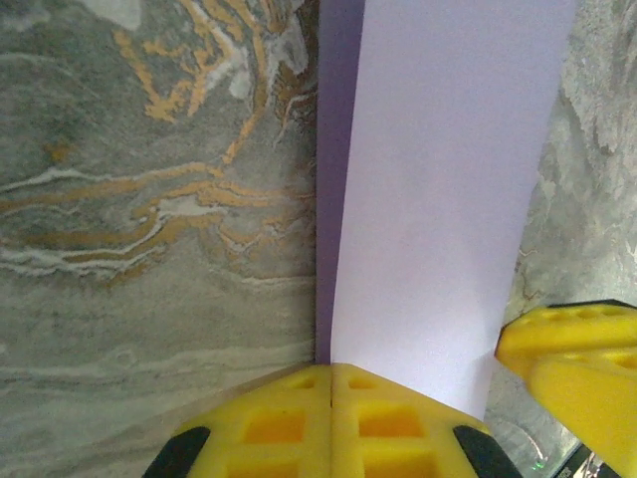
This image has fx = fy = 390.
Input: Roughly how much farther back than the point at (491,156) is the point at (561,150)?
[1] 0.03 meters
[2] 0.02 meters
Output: 1
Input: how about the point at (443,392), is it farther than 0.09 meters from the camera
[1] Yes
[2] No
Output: 1
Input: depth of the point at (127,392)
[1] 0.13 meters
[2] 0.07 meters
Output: 2
